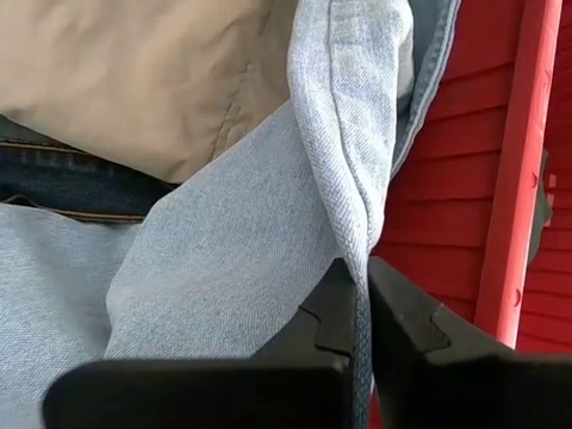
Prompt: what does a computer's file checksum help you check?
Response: It helps you check that a file hasn't been corrupted or changed.

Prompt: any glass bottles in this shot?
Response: No, there are no glass bottles in view.

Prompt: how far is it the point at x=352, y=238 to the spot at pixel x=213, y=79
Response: 0.18 m.

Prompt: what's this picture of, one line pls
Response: A gripper holding light blue denim above a pile of clothes next to red plastic slats.

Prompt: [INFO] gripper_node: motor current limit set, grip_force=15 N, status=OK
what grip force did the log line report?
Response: 15 N

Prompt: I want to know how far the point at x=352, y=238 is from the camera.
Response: 0.09 m.

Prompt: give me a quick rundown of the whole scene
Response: A dark gripper is pinching a bunched-up piece of light blue denim. Around it are more denim, including a dark blue piece, and some tan fabric. Red slatted plastic that looks like a crate is on the right.

